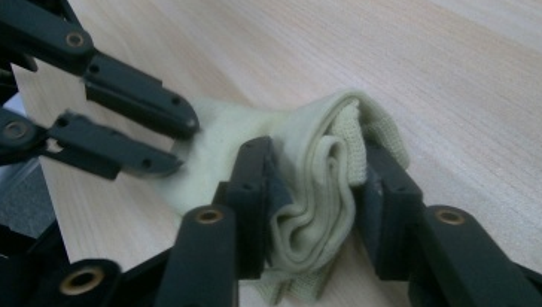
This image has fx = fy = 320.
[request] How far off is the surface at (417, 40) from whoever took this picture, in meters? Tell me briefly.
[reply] The surface at (417, 40) lies at roughly 0.124 m from the camera.
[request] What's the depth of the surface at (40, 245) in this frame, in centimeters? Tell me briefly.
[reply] The estimated depth of the surface at (40, 245) from the camera is 28.2 cm.
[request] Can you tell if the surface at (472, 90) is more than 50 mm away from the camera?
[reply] yep
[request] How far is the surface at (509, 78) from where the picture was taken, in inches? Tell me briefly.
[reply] The camera sees the surface at (509, 78) at a depth of 4.2 in.
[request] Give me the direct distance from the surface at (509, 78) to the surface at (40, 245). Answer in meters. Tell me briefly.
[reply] Measured point to point, the surface at (509, 78) and the surface at (40, 245) are 0.344 m apart.
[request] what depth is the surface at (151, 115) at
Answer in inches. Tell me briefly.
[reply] The z-distance from the camera to the surface at (151, 115) is 4.7 in.
